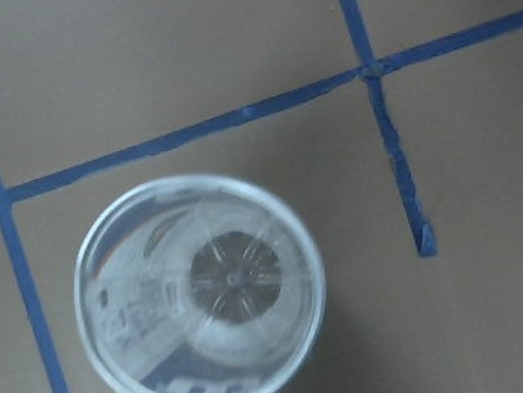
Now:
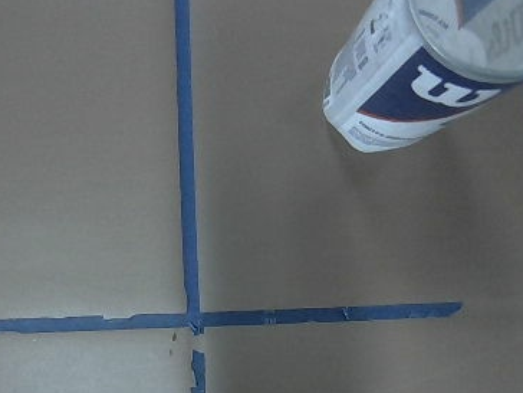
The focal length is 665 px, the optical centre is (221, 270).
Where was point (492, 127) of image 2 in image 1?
[371, 267]
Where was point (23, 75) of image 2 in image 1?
out of view
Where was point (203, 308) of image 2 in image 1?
out of view
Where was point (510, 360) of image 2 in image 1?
out of view
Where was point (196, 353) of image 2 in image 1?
out of view
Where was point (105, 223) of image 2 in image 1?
out of view
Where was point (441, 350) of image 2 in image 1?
out of view
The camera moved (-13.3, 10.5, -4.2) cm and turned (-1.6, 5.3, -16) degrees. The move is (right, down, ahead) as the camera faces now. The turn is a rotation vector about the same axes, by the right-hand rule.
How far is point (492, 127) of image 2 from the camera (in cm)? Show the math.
Same point in image 1: (371, 267)
Lens distortion: small
Without the rotation = (371, 267) rotated by (1.6, -5.3, 16) degrees = (306, 281)
Shift in x = 306 - 492 = -186 px
Pixels from centre = 306 - 221 = 85 px
Depth = (focal length × move right - pixels from centre × move ahead) / shift = (665 × (-13.3) - 85 × (-4.2)) / (-186) = (-8844.5 - (-357)) / (-186) = -8487.5 / (-186) = 45.6 cm
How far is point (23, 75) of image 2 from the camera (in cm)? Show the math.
Same point in image 1: out of view, so can't triangulate
Depth by eye ≈ 45.3 cm
